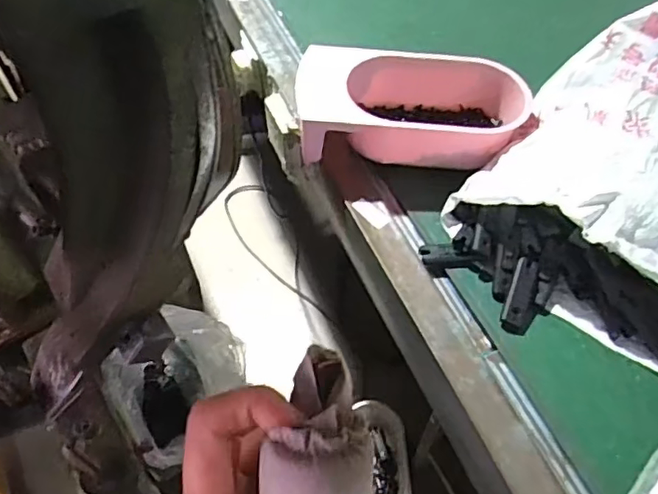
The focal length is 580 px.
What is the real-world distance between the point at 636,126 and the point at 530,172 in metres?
0.149

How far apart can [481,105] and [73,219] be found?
2.282 ft

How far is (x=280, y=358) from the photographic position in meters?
1.706

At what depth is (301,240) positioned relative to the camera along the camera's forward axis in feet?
5.701

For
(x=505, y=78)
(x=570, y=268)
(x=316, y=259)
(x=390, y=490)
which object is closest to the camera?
(x=570, y=268)

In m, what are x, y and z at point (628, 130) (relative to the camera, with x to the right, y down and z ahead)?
(0.361, -0.141, 0.715)

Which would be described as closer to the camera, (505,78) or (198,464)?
(198,464)

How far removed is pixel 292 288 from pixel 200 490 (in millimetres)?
1517

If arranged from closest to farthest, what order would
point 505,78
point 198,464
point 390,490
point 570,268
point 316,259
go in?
point 198,464 < point 570,268 < point 505,78 < point 390,490 < point 316,259

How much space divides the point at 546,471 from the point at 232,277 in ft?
4.419

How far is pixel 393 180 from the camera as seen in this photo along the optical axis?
811 millimetres

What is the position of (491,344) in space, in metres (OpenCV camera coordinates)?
(0.182, 0.110, 0.664)

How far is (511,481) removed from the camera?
22.38 inches

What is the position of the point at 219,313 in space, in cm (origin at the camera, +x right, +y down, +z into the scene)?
(-33.6, 20.5, 178.7)

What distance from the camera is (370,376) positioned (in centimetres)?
159.5

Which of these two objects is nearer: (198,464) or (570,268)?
(198,464)

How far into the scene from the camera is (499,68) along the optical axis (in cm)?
78.2

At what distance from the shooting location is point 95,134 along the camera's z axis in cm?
23.1

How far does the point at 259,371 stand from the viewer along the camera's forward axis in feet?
5.663

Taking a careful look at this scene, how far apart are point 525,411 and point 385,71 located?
46.7 cm

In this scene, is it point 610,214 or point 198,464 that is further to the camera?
point 610,214

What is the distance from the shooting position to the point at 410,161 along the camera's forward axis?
0.771 m

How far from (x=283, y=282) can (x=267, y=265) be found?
75 mm
